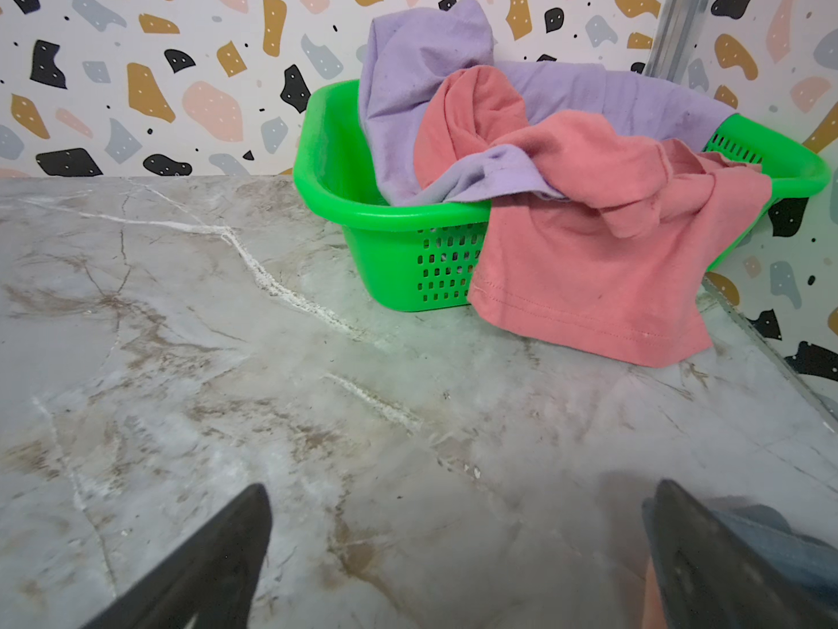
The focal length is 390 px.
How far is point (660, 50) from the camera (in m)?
0.426
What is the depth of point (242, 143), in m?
0.441
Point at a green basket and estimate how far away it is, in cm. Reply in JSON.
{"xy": [414, 247], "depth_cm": 22.4}
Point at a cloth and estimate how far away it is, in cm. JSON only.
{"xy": [591, 268], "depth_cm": 23.4}
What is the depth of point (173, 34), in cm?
37.6
